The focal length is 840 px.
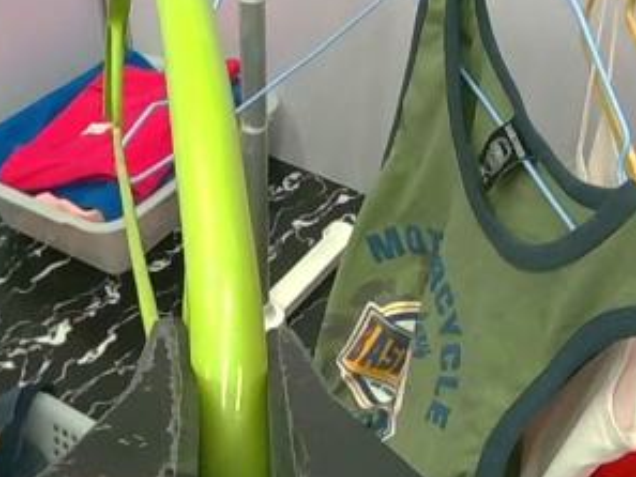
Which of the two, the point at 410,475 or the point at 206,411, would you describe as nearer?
the point at 410,475

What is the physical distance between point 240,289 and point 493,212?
485mm

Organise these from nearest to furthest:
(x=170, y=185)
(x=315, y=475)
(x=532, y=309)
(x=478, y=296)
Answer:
(x=315, y=475) < (x=532, y=309) < (x=478, y=296) < (x=170, y=185)

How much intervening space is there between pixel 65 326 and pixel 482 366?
1.633 ft

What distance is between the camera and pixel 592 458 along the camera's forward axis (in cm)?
50.9

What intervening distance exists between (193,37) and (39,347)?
789 mm

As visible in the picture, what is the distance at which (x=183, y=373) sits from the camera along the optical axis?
113 mm

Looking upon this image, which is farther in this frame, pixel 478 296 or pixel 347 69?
pixel 347 69

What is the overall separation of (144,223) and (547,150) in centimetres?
51.6

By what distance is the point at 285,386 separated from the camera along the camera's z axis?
0.109m

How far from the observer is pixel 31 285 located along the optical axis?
945 mm

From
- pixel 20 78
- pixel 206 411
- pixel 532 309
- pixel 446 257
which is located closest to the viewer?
pixel 206 411

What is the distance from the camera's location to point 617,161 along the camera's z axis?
0.579m

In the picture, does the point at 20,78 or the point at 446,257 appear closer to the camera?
the point at 446,257

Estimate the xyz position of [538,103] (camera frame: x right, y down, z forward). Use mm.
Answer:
(225, -139, 882)

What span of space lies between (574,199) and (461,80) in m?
0.157

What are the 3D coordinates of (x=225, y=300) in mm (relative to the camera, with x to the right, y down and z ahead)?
(-13, 9, 116)

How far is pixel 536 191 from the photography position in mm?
544

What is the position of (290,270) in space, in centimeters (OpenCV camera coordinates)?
(-3.4, 3.7, 97.3)

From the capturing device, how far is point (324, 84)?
103.7 cm

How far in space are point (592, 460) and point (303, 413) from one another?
17.91 inches

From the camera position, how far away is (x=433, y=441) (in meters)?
0.610

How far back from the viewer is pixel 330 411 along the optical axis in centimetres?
10.0
